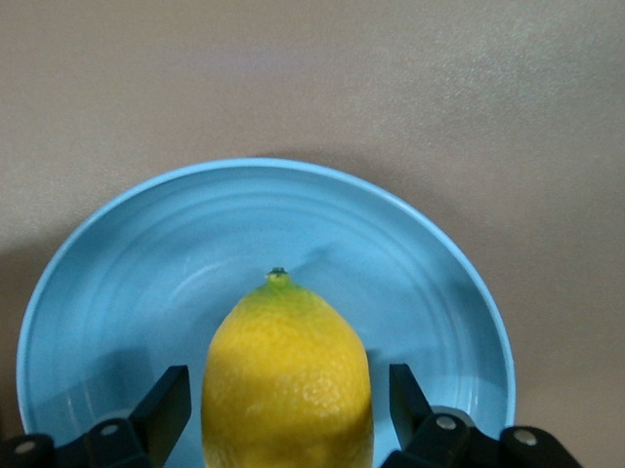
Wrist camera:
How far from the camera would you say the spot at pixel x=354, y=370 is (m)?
~0.122 meters

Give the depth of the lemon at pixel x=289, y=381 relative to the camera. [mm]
~112 millimeters

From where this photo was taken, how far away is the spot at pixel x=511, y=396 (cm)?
~14.3 centimeters

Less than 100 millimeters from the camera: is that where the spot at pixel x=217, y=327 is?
no

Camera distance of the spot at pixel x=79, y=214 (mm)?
~166 millimeters

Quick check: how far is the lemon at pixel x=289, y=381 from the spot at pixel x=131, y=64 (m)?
~0.138 meters

